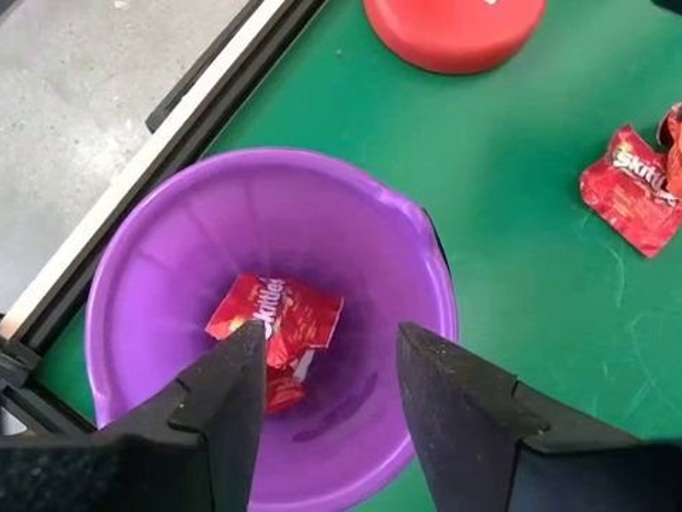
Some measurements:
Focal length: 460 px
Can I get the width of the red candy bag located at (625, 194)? 7.5 centimetres
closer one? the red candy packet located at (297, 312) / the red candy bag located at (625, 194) the red candy packet
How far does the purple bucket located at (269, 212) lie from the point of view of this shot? 26.4 centimetres
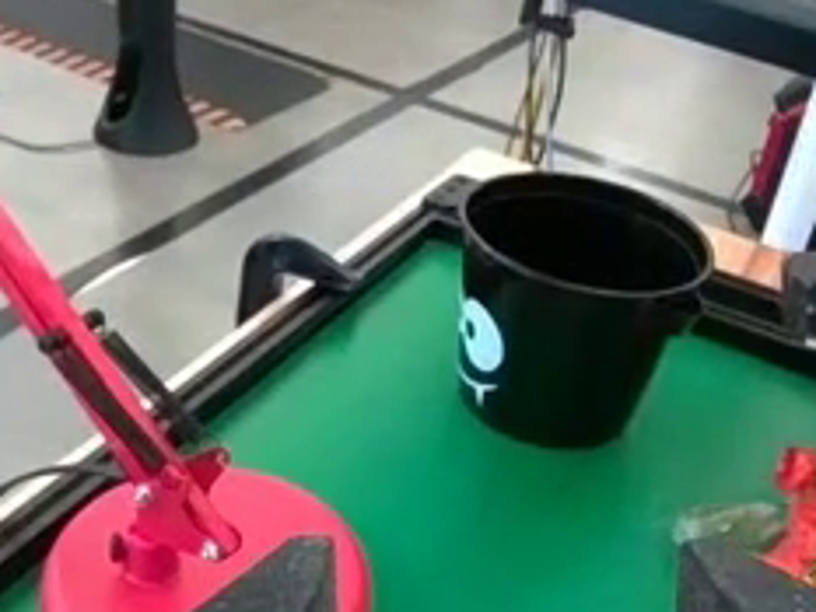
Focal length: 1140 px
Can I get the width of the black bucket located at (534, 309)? 12.6 centimetres
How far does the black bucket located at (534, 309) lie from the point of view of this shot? 60.5 centimetres
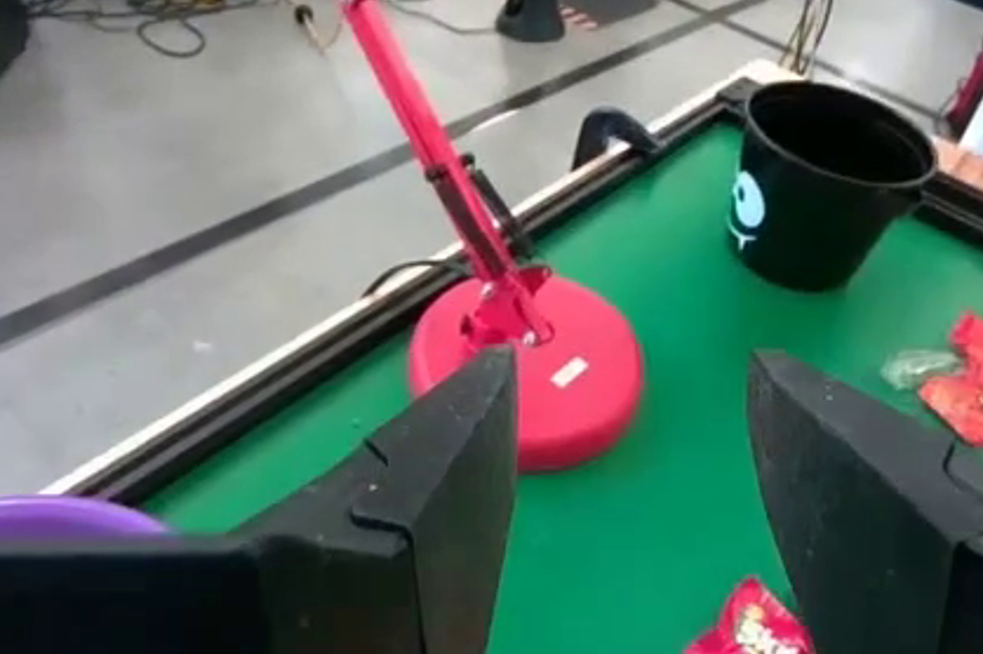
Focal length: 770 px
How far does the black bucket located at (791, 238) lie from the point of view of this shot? 56.6 centimetres
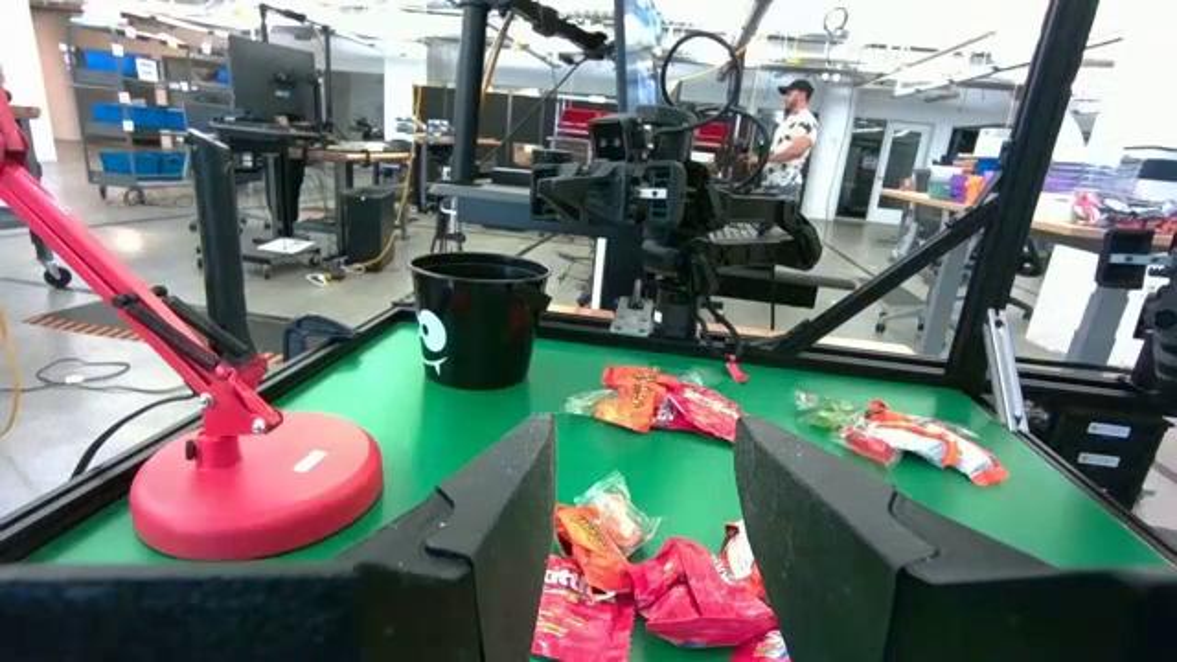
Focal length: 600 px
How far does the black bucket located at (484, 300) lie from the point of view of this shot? 56.1 centimetres
